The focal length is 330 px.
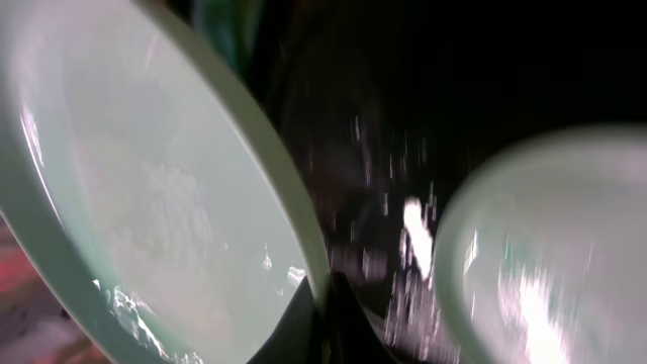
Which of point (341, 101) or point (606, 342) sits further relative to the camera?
point (341, 101)

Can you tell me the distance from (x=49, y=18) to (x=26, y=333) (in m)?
0.386

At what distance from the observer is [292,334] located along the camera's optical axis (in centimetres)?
6.1

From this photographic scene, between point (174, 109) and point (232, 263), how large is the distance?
5.8 cm

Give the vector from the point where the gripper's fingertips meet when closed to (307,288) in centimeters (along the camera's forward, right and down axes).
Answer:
(-1.5, -0.3, -0.8)

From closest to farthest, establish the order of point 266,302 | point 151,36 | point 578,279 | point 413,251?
point 151,36
point 266,302
point 578,279
point 413,251

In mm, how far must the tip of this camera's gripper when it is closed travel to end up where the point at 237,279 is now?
43

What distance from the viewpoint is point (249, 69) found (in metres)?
0.357

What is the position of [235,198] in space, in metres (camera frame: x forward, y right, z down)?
(0.107, -0.028, 0.006)

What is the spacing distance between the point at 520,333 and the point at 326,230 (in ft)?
0.595

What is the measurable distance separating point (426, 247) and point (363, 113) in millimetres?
124

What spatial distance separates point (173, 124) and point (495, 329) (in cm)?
24.7

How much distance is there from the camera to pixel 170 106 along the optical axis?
0.342ft

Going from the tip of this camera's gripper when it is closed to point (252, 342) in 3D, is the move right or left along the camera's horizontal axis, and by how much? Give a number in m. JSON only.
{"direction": "left", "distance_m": 0.028}

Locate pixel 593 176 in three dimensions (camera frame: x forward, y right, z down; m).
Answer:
(0.186, 0.156, -0.002)

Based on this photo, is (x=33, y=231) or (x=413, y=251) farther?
(x=413, y=251)

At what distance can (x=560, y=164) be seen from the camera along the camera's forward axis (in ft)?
0.639

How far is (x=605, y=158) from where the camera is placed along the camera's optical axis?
0.181m

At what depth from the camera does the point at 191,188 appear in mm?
117

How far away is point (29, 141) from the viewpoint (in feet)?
0.491

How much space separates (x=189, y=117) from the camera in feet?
0.336

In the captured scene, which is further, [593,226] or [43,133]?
[593,226]

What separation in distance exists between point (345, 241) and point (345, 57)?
171mm

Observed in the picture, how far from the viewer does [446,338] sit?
0.889 feet

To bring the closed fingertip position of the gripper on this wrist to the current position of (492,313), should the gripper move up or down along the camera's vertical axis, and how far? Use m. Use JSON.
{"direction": "down", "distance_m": 0.060}

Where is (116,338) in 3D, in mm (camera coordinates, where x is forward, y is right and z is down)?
(174, -109, 85)

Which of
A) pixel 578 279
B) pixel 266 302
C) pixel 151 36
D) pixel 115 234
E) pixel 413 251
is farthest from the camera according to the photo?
pixel 413 251
